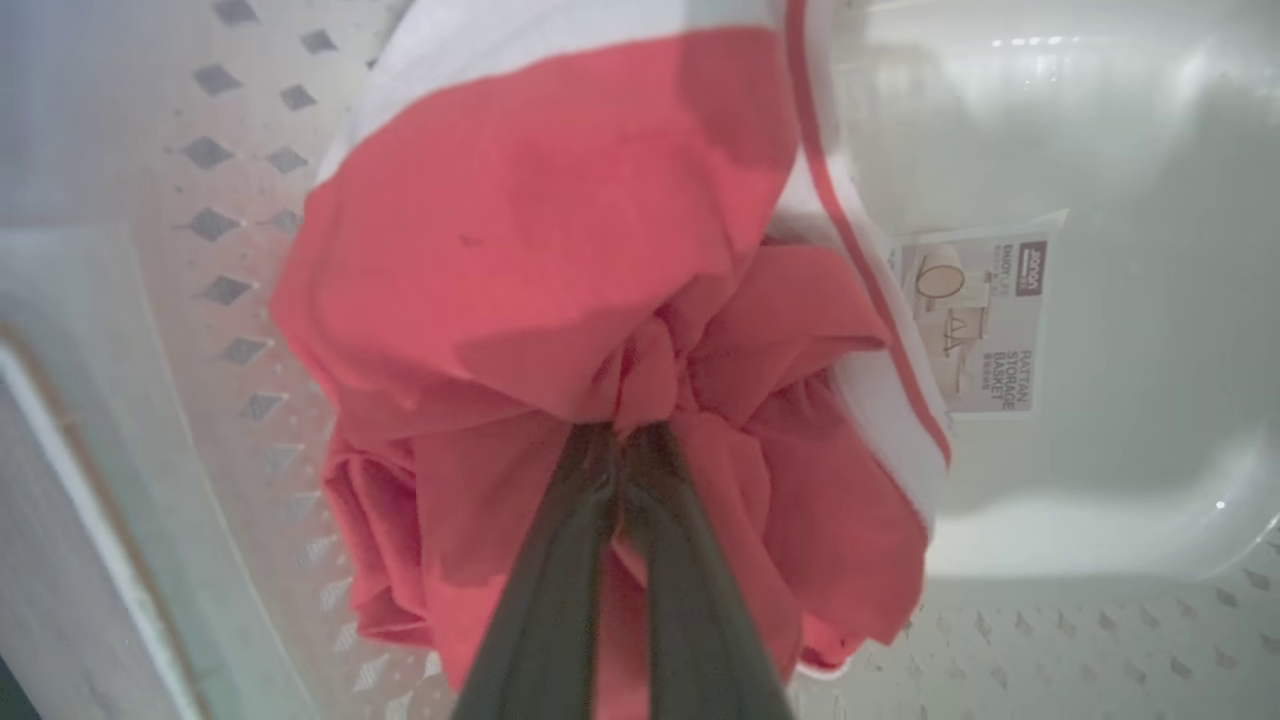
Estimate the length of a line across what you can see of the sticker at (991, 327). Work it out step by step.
Physical span ≈ 6.1 cm
Endpoints: (976, 228), (1006, 414)
Apparent span = √((1006 - 976)² + (414 - 228)²) = 188 px
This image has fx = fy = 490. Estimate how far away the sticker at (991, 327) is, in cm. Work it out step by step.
Distance = focal length · physical span / apparent span = 490 · 6.1 / 188 = 15.9 cm
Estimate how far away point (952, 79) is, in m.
0.125
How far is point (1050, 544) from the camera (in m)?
0.163
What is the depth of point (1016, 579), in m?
0.168
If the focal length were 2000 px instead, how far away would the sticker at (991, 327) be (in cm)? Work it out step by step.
Distance = focal length · physical span / apparent span = 2000 · 6.1 / 188 = 64.9 cm
